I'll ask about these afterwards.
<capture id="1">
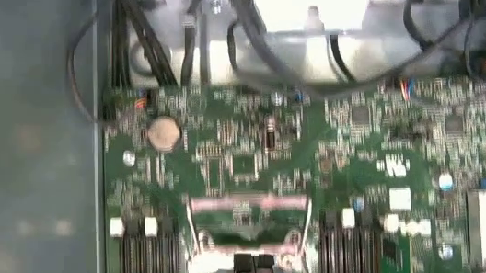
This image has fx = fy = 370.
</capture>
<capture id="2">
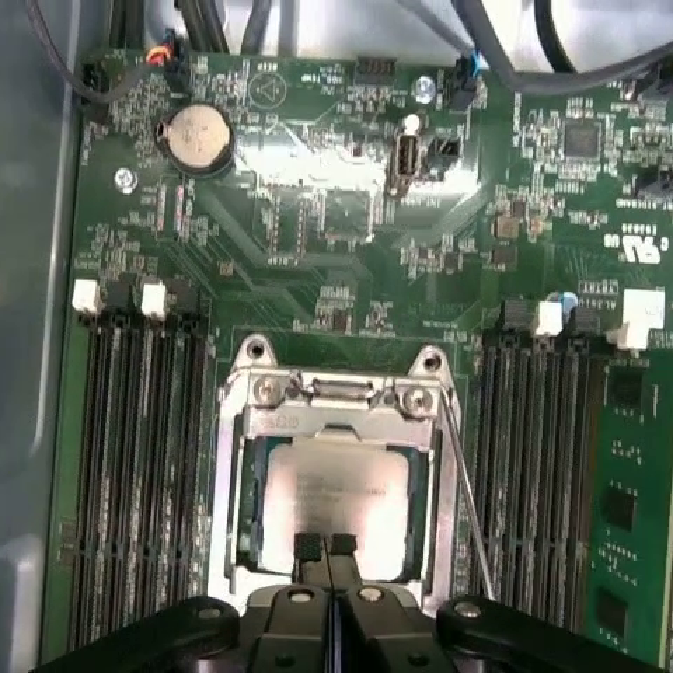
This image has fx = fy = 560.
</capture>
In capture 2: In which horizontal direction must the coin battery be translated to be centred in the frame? right
